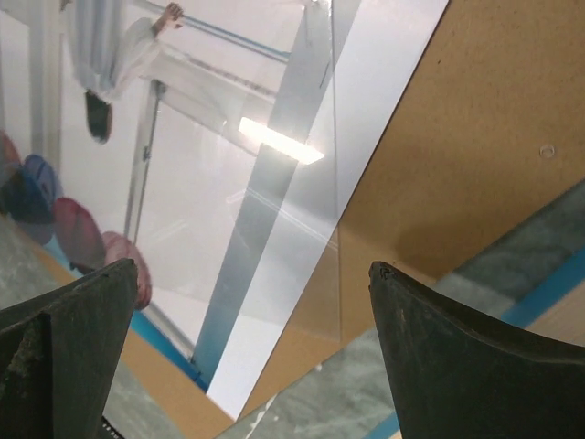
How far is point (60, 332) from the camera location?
91 mm

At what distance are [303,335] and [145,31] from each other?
16.8 cm

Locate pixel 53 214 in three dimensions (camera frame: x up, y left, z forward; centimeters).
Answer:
(0.4, 17.9, 28.5)

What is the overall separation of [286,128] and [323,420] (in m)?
0.17

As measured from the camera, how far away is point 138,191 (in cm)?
22.8

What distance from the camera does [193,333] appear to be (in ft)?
0.82

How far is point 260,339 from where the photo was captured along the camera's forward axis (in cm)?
22.1

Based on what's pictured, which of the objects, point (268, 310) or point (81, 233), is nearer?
point (268, 310)

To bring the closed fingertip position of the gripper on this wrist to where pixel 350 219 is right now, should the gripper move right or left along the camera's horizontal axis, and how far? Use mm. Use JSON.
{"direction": "right", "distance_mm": 40}

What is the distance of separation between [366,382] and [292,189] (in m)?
0.10

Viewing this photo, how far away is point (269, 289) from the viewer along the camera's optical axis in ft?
0.67

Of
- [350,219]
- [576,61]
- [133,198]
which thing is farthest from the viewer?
[133,198]

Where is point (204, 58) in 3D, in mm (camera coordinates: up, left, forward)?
(72, 40, 174)

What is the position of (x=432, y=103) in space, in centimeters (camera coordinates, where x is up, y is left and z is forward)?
(3.9, -4.7, 13.7)

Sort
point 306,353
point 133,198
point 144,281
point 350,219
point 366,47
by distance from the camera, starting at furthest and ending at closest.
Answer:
1. point 144,281
2. point 133,198
3. point 306,353
4. point 350,219
5. point 366,47

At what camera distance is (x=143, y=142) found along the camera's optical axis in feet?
0.69

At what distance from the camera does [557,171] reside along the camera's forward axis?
12.8 cm

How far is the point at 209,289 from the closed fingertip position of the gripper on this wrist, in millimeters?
88

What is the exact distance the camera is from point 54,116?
24.4 cm

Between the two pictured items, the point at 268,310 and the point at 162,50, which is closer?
the point at 162,50

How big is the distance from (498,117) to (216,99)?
114 mm

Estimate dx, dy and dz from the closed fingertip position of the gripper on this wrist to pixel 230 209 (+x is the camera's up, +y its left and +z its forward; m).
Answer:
(0.023, 0.016, 0.050)

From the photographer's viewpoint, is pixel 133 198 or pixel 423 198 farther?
pixel 133 198

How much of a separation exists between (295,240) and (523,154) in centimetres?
9.6

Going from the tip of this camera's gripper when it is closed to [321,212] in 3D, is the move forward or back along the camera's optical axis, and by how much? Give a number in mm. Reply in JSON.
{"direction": "forward", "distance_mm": 25}

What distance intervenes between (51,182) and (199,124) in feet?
0.50

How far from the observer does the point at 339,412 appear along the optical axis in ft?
0.71
